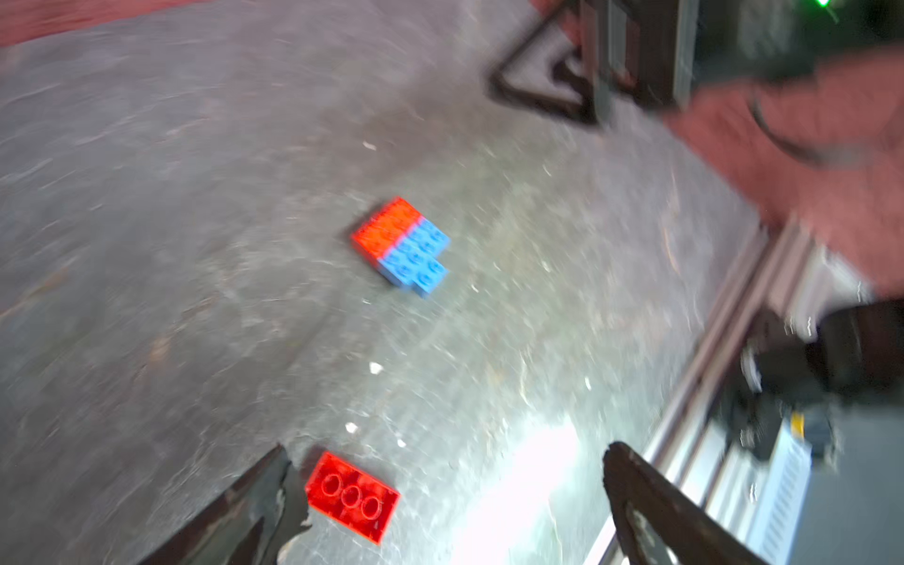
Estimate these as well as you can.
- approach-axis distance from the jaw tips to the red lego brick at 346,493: 7.8 centimetres.
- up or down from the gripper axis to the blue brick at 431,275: Down.
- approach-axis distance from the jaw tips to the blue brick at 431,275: 21.4 centimetres.
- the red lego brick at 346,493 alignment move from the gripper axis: Left 7.4 centimetres and down 14.5 centimetres.
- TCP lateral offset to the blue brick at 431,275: Left 1.7 centimetres.
